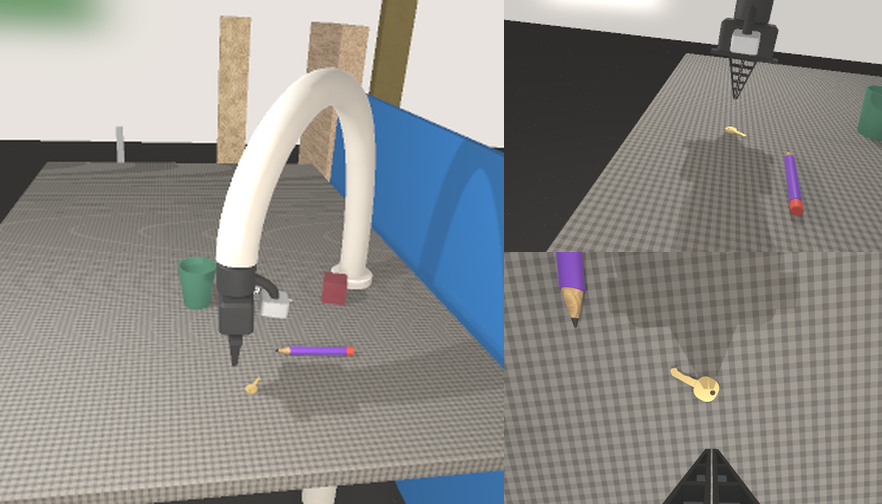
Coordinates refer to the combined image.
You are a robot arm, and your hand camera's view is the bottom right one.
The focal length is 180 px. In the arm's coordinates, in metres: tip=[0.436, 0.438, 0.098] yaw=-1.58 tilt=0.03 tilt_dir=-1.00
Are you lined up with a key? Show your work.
Key: at (699, 385)
Where the gripper would land: (710, 423)
Gap right in the image ~ -0.008 m
Gap up in the image ~ 0.031 m
Image right, in the arm's axes = (cos(yaw), sin(yaw)) = (cos(-1.58), sin(-1.58)) = (-0.009, -1.000)
Image up, in the arm's axes = (-sin(yaw), cos(yaw)) = (1.000, -0.009)
Move = gap right * image right + gap up * image up = -0.008 * (-0.009, -1.000) + 0.031 * (1.000, -0.009) = (0.031, 0.008) m
Goal = tip + move = (0.436, 0.438) + (0.031, 0.008) = (0.467, 0.446) m
Distance to move = sqrt(0.031**2 + 0.008**2) = 0.032 m
Lined up (within 0.02 m)? 0.032 >= 0.02, so no
